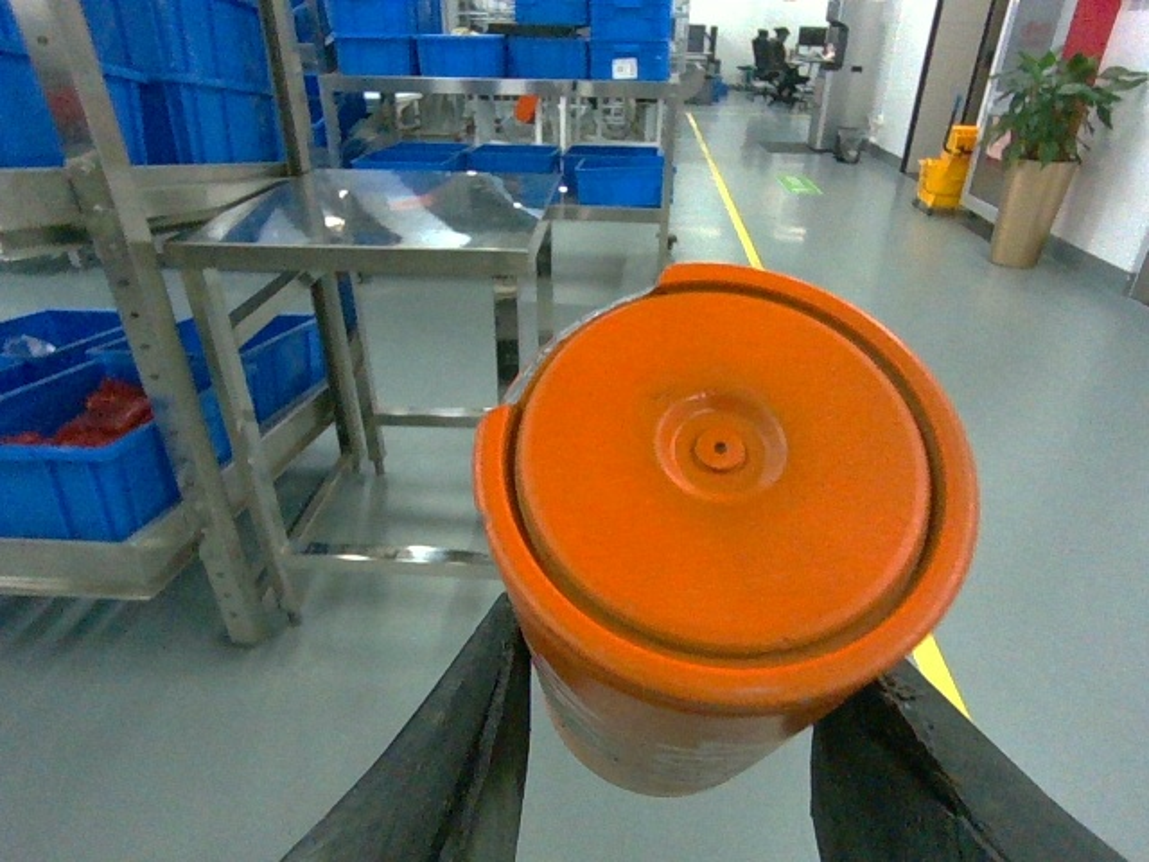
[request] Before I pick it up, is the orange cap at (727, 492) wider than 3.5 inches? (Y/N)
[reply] N
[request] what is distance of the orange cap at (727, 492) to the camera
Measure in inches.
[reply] Roughly 2.5 inches from the viewpoint.
